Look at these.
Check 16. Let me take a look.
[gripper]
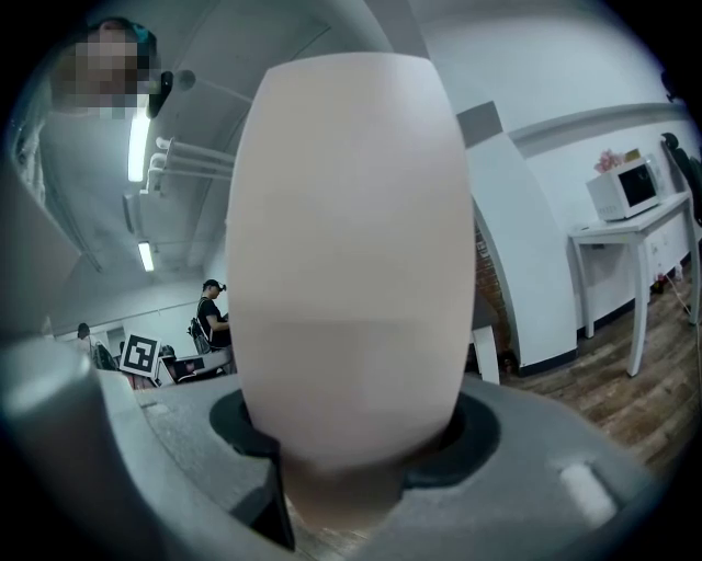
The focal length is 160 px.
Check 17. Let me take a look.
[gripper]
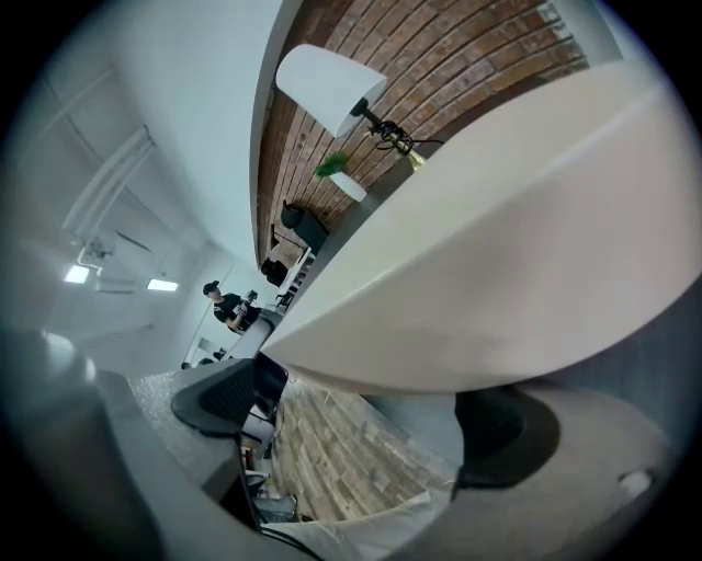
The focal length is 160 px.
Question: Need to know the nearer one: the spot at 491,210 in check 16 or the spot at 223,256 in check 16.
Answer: the spot at 491,210 in check 16

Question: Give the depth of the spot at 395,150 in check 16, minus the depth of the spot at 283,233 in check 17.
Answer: -1872 mm

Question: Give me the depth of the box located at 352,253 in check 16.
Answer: ~48 mm

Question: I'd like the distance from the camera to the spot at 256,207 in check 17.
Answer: ~1456 mm

